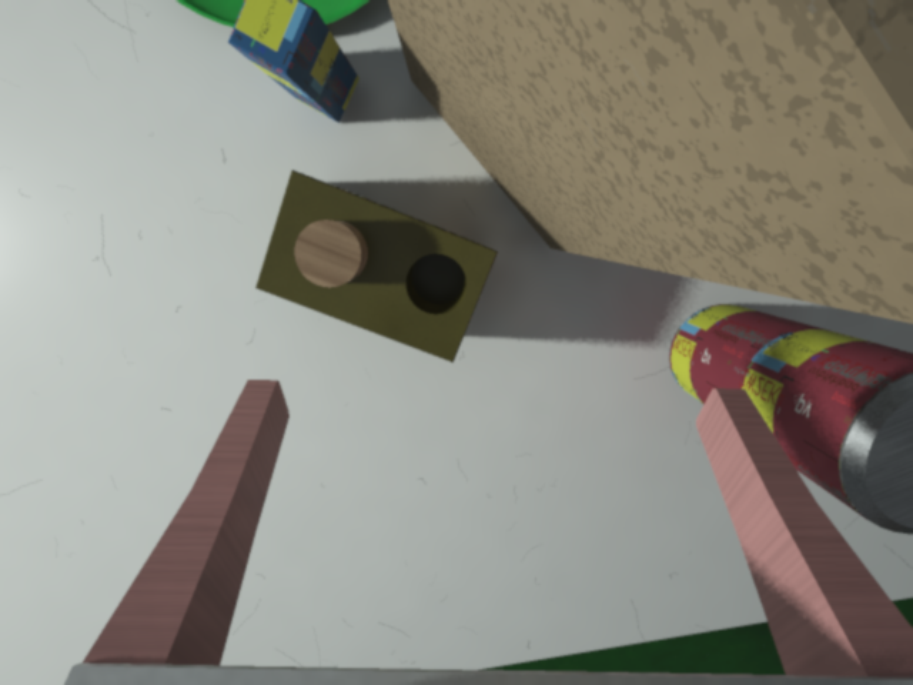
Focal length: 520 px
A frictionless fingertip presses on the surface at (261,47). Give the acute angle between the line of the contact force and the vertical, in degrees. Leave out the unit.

1

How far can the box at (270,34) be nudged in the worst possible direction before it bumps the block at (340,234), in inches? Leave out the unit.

1.1

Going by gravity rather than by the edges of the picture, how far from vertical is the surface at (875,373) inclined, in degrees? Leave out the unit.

0

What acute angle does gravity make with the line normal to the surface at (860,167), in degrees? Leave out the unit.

90

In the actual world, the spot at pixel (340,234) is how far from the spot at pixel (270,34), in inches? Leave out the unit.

2.7

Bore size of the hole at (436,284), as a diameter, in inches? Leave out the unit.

1.0

